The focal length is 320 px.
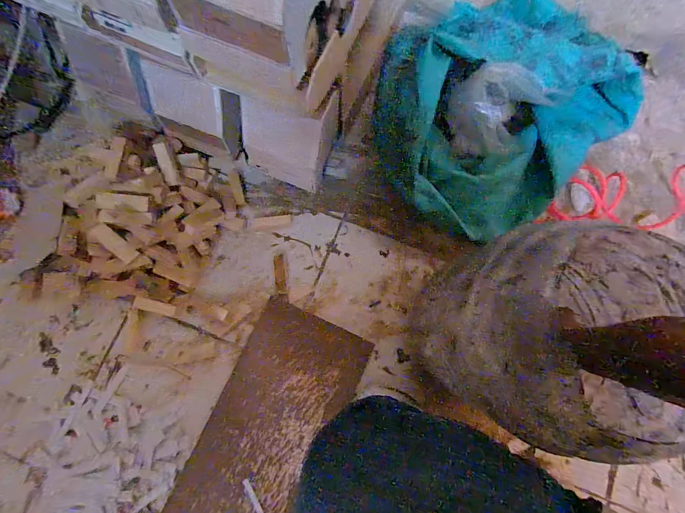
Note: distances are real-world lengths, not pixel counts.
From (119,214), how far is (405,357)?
519mm

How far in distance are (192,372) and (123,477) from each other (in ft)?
0.585

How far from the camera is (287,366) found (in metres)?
0.557

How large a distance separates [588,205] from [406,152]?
372 millimetres

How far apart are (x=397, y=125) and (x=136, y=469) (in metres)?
0.719

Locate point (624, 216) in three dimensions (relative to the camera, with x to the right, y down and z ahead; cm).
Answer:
(55.8, -7.8, 63.1)

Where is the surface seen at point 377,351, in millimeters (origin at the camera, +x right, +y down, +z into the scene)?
(63, 169, 570)

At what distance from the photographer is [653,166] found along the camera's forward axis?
0.647 metres

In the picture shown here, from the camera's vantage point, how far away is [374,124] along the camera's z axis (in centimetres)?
57.1

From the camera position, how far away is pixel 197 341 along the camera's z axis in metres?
0.571

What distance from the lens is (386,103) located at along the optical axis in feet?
1.820

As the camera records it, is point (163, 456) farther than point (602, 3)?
No

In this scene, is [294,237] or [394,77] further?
[294,237]

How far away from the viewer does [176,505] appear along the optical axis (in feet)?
1.719

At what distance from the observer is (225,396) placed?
1.823 feet

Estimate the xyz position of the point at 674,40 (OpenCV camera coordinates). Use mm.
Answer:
(628, -410, 605)

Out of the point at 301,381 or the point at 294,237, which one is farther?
the point at 294,237

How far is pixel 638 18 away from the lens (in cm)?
58.6

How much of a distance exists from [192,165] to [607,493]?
92.0 centimetres

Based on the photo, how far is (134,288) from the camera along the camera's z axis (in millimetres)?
538

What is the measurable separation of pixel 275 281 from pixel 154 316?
0.707ft
